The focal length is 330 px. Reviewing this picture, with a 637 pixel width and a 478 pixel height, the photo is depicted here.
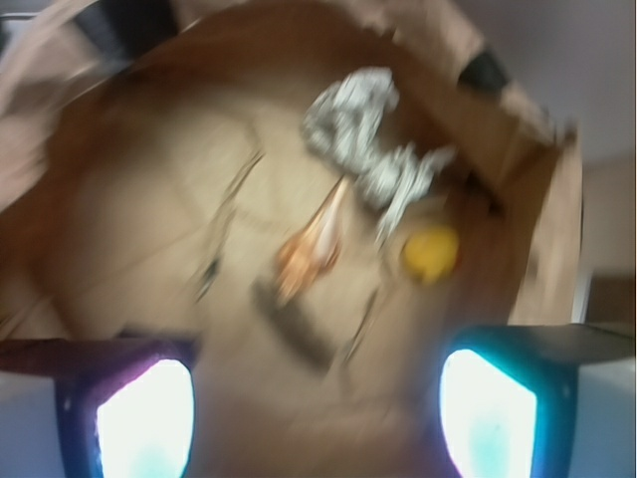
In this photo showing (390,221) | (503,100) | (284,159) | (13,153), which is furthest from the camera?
(284,159)

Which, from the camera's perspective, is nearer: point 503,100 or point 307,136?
point 503,100

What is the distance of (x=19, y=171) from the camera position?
0.316 feet

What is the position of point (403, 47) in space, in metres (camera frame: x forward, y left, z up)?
(0.159, -0.050, 0.098)

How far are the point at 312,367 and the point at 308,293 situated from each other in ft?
0.153

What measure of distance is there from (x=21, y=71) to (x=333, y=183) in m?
0.164

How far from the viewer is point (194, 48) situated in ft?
0.613

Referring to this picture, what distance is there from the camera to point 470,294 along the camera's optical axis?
0.657ft

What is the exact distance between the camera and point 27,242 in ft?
0.573

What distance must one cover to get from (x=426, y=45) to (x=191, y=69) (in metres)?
0.138

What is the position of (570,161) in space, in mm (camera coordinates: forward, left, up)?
(120, -104, 32)

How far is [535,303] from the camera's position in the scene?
0.384ft

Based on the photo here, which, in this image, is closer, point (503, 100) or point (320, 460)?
point (503, 100)

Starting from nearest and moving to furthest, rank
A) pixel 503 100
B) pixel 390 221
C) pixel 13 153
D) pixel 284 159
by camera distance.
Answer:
pixel 13 153 → pixel 503 100 → pixel 390 221 → pixel 284 159

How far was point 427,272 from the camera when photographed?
0.657ft

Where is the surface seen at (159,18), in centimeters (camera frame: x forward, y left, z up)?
(12.1, 5.6, 8.8)

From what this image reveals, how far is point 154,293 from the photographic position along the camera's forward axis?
7.56 inches

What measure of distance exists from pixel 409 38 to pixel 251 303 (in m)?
0.166

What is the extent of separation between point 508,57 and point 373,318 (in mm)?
226

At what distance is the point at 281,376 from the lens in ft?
0.661

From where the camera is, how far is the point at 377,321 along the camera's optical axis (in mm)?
212

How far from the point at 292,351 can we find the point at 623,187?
0.286 m
